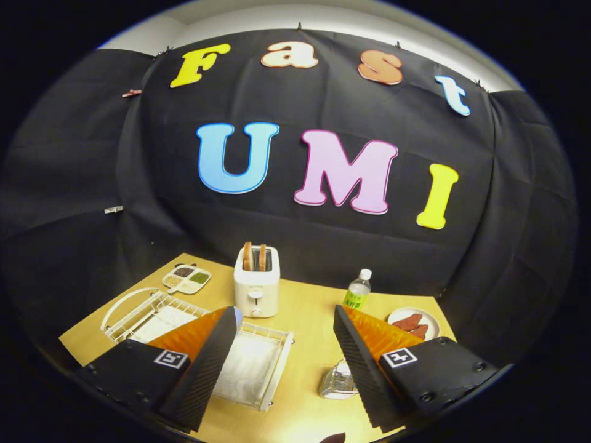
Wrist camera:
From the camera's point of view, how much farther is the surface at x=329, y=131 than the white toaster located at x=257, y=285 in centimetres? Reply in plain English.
Taking the white toaster located at x=257, y=285 as the reference, the surface at x=329, y=131 is farther away by 17.1 centimeters.
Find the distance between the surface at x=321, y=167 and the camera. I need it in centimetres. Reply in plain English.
The estimated depth of the surface at x=321, y=167 from the camera is 66.1 centimeters.
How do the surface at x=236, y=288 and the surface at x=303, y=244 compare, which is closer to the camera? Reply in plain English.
Comparing how far the surface at x=236, y=288 and the surface at x=303, y=244 are from the camera, the nearer is the surface at x=236, y=288.
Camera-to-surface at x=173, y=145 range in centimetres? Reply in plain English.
Relative to the camera, the surface at x=173, y=145 sits at a depth of 66.9 centimeters.
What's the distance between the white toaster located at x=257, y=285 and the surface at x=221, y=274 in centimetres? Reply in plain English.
The segment joining the white toaster located at x=257, y=285 and the surface at x=221, y=274 has a length of 29.0 centimeters.
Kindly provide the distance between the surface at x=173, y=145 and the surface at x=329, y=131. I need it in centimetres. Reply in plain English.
Measured in 3D, the distance from the surface at x=173, y=145 to the surface at x=329, y=131 is 62.1 centimeters.
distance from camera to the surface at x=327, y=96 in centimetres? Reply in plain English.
The estimated depth of the surface at x=327, y=96 from the camera is 58.2 centimeters.
